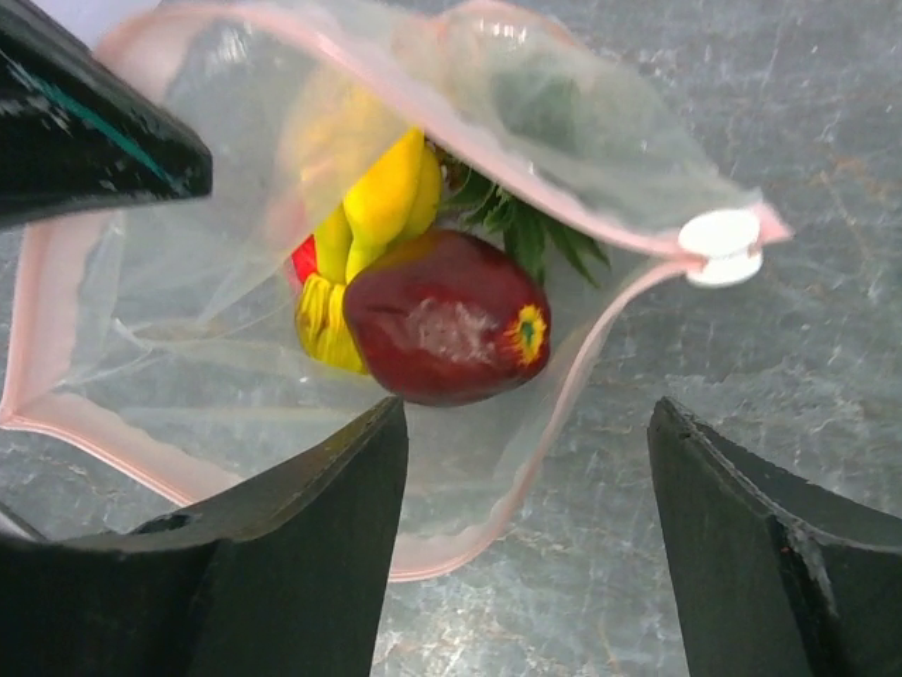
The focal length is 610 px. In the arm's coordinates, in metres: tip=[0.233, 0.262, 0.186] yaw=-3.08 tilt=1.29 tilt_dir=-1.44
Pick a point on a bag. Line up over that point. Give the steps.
Bag: pixel (219, 374)
Spot straight below the gripper: (615, 506)
Gap right in the picture ≈ -0.242 m
Gap up in the picture ≈ 0.087 m
Picture right, in the arm's axes = (cos(yaw), sin(yaw)) = (cos(-3.08), sin(-3.08)) = (-0.998, -0.062)
Picture up, in the arm's axes = (-sin(yaw), cos(yaw)) = (0.062, -0.998)
Move = gap right × picture right + gap up × picture up = -0.242 × (-0.998, -0.062) + 0.087 × (0.062, -0.998) = (0.247, -0.072) m
Goal = tip + move = (0.233, 0.262) + (0.247, -0.072) = (0.480, 0.190) m
Distance to move = √(0.247² + (-0.072)²) = 0.257 m
Lined up to begin with (within 0.02 m)? 0.257 ≥ 0.02, so no
